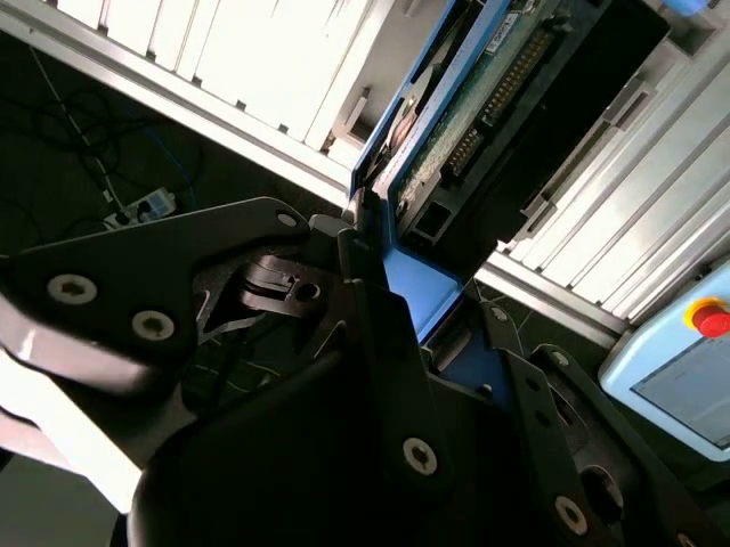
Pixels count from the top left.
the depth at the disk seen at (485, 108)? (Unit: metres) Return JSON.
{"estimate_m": 0.119}
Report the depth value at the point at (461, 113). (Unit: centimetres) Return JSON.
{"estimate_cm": 13.1}
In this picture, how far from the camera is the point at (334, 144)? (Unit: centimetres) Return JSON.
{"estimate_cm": 39.2}
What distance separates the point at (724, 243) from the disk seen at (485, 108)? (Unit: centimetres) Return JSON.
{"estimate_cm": 43.2}
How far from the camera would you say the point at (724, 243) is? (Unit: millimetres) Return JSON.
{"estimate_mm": 421}
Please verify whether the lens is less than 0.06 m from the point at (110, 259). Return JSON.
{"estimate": false}
